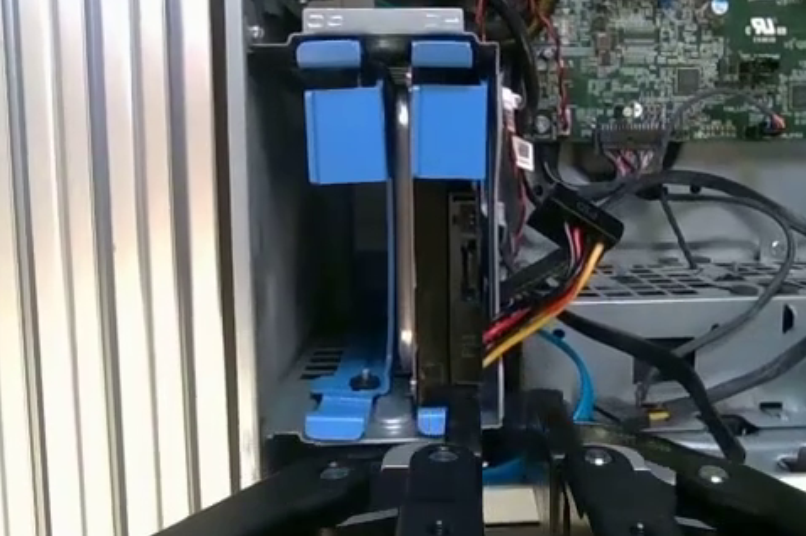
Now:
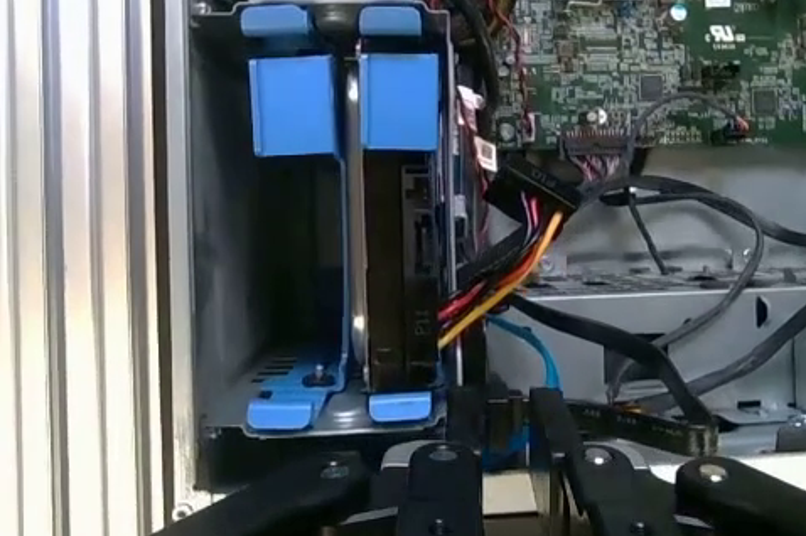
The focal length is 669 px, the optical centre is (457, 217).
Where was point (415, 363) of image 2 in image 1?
[461, 382]
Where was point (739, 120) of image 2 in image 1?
[775, 118]
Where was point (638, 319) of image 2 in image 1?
[668, 324]
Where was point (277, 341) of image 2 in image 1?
[318, 331]
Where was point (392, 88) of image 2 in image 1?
[442, 119]
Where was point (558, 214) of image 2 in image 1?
[600, 245]
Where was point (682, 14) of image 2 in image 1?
[723, 6]
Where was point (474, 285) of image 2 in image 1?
[518, 309]
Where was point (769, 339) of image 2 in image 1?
[794, 348]
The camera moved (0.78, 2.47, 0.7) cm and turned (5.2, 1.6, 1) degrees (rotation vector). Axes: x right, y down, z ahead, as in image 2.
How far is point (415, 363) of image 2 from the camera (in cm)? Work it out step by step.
Same point in image 1: (461, 382)
Lens distortion: small
With the camera's turn undone = (461, 382) rotated by (-5.2, -1.6, -1) degrees = (446, 448)
Disparity in y = 448 − 363 = 85 px
Pixels from centre = 448 − 217 = 231 px
Depth = (focal length × move down − pixels from centre × move ahead) / disparity = (669 × 2.47 − 231 × 0.7) / 85 = (1652.43 − 161.7) / 85 = 1490.73 / 85 = 17.5 cm
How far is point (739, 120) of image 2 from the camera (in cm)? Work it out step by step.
Same point in image 1: (775, 118)
Lens distortion: small
With the camera's turn undone = (775, 118) rotated by (-5.2, -1.6, -1) degrees = (748, 175)
Disparity in y = 175 − 120 = 55 px
Pixels from centre = 175 − 217 = -42 px
Depth = (focal length × move down − pixels from centre × move ahead) / disparity = (669 × 2.47 − (-42) × 0.7) / 55 = (1652.43 − (-29.4)) / 55 = 1681.83 / 55 = 30.6 cm
